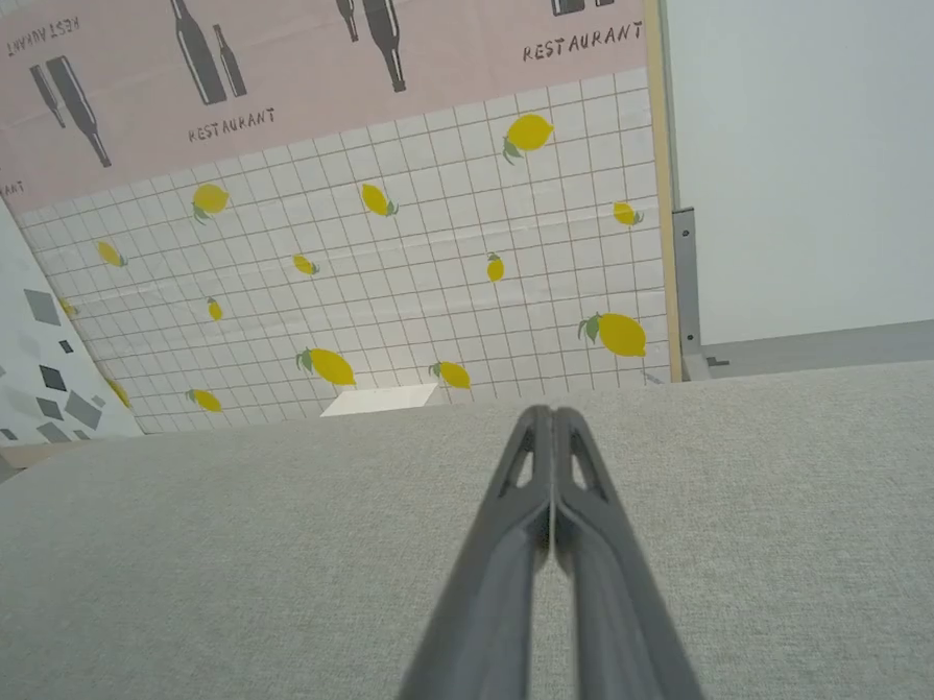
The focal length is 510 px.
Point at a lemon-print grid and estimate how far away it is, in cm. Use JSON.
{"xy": [400, 306], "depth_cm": 97.9}
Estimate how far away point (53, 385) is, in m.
1.211
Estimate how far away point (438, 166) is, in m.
0.849
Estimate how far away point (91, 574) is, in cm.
33.4
